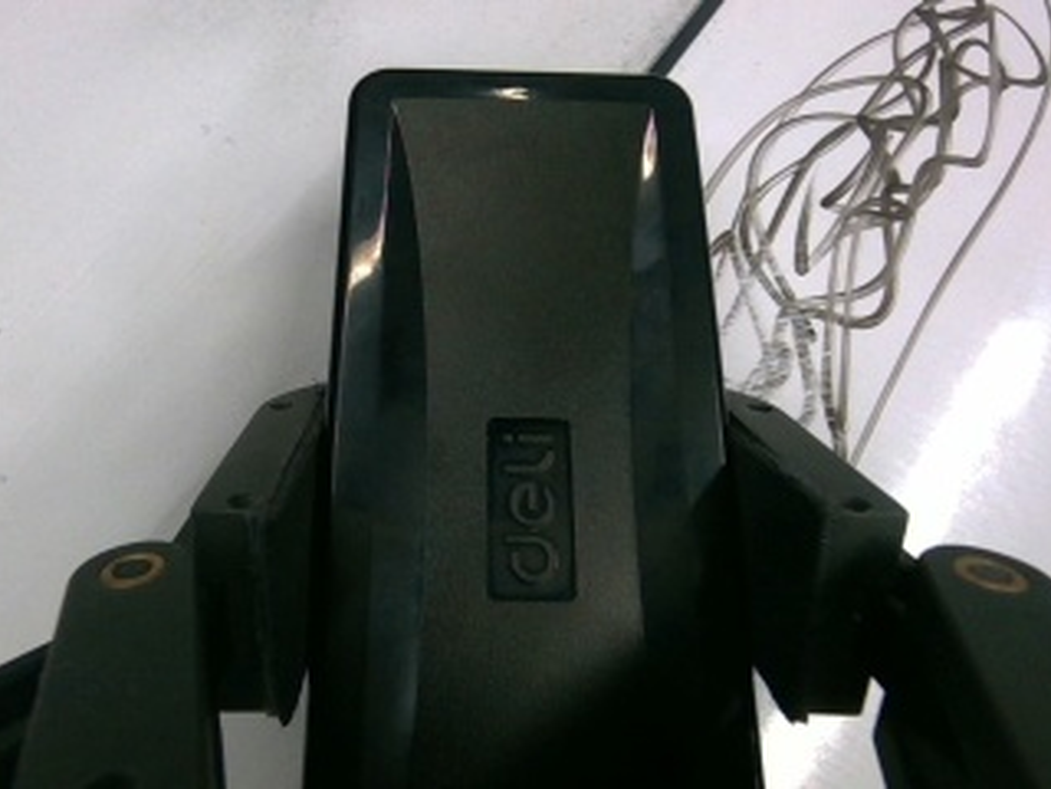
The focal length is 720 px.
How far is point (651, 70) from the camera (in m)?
0.142
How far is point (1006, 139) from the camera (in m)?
0.133
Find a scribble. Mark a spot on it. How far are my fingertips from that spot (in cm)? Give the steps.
Where the fingertips would meet: at (511, 442), depth ~ 11.4 cm
Scribble: at (888, 129), depth ~ 13.4 cm
Ahead = object depth - fingertip depth = 13.4 - 11.4 = 2.0 cm
Right of the fingertips ~ 7.4 cm
Down from the fingertips ~ -5.8 cm
Distance = sqrt(ahead**2 + right**2 + down**2) = sqrt(2.0**2 + 7.4**2 + (-5.8)**2) = 9.6 cm
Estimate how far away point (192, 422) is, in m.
0.130
